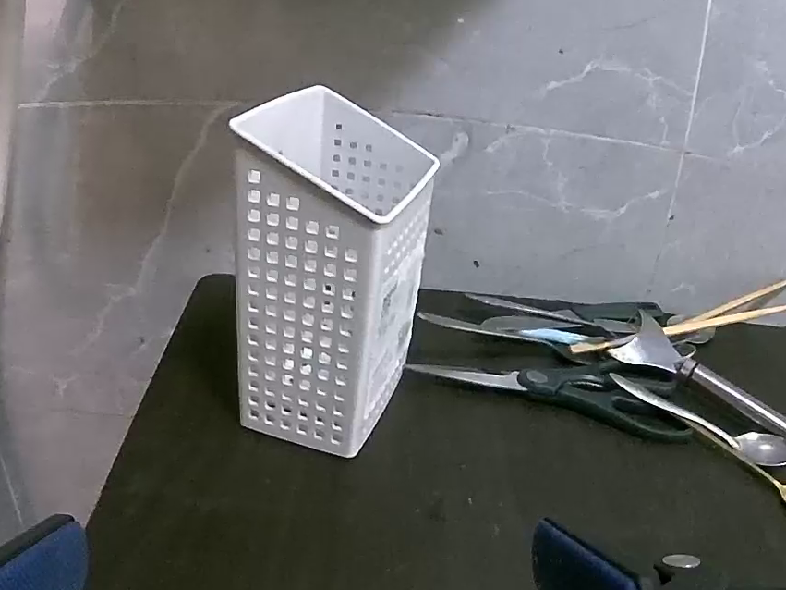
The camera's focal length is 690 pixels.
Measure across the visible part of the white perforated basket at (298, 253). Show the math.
True size ≈ 20.7 cm
Edges: (332, 92), (344, 456)
Apparent size = √((344 − 332)² + (456 − 92)²) = 364 px
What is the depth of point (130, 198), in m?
0.523
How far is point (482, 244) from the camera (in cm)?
52.1
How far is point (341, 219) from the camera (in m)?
0.296
